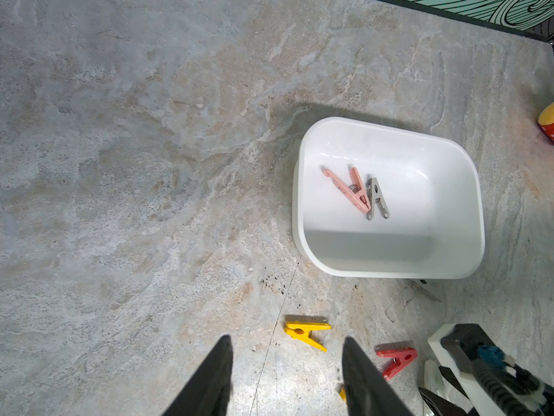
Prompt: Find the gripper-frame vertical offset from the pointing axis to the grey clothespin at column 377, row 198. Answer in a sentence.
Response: For the arm to point straight at the grey clothespin at column 377, row 198, its up/down shift in the end effector's frame is 0.044 m down.

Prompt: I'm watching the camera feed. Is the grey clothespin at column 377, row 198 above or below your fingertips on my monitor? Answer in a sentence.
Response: The grey clothespin at column 377, row 198 appears above the fingertips in the image.

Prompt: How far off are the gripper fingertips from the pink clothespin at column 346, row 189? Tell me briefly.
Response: 0.244 m in a straight line.

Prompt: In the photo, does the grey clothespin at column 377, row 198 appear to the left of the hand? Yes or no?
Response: No.

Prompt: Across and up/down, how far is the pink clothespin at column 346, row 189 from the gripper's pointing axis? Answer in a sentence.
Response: In the tool frame, pointing the fingers straight at the pink clothespin at column 346, row 189 calls for a shift of 0.080 m to the right and 0.027 m down.

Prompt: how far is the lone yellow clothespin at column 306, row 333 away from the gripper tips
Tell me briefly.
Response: About 0.196 m straight-line.

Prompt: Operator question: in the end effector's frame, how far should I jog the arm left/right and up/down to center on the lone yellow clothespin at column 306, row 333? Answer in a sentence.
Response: Move the gripper 0.023 m to the right and 0.153 m down.

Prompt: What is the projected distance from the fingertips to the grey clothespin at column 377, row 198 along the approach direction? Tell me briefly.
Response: 0.240 m in the pointing direction.

